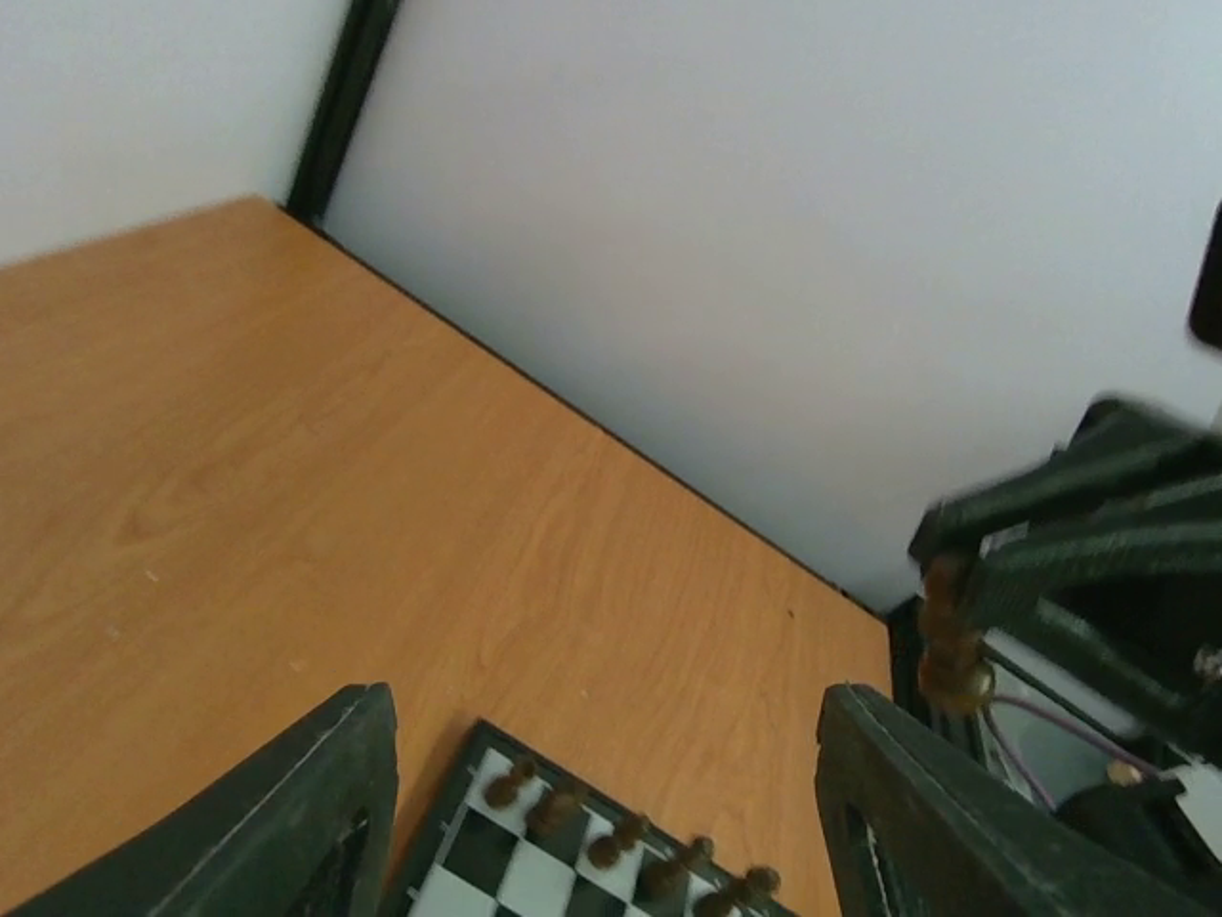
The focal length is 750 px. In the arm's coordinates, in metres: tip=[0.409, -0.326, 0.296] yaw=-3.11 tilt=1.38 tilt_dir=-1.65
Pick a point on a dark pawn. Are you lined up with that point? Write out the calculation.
Dark pawn: at (604, 851)
Going straight down, the gripper lands: below the picture
Offset right in the picture ~ 0.140 m
Offset up in the picture ~ 0.122 m
Picture right, in the arm's axes = (cos(yaw), sin(yaw)) = (cos(-3.11), sin(-3.11)) = (-1.000, -0.032)
Picture up, in the arm's axes = (-sin(yaw), cos(yaw)) = (0.032, -1.000)
Move = offset right * picture right + offset up * picture up = 0.140 * (-1.000, -0.032) + 0.122 * (0.032, -1.000) = (-0.136, -0.126) m
Target = tip + move = (0.409, -0.326) + (-0.136, -0.126) = (0.273, -0.452) m
Distance to move = sqrt((-0.136)**2 + (-0.126)**2) = 0.185 m
Lined up (within 0.02 m)? 0.185 >= 0.02, so no
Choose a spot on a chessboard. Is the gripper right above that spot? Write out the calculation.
Chessboard: at (510, 858)
Going straight down, the gripper lands: below the picture
Offset right in the picture ~ 0.094 m
Offset up in the picture ~ 0.111 m
Picture right, in the arm's axes = (cos(yaw), sin(yaw)) = (cos(-3.11), sin(-3.11)) = (-1.000, -0.032)
Picture up, in the arm's axes = (-sin(yaw), cos(yaw)) = (0.032, -1.000)
Move = offset right * picture right + offset up * picture up = 0.094 * (-1.000, -0.032) + 0.111 * (0.032, -1.000) = (-0.090, -0.114) m
Target = tip + move = (0.409, -0.326) + (-0.090, -0.114) = (0.319, -0.440) m
Distance to move = sqrt((-0.090)**2 + (-0.114)**2) = 0.145 m
Lined up (within 0.02 m)? 0.145 >= 0.02, so no
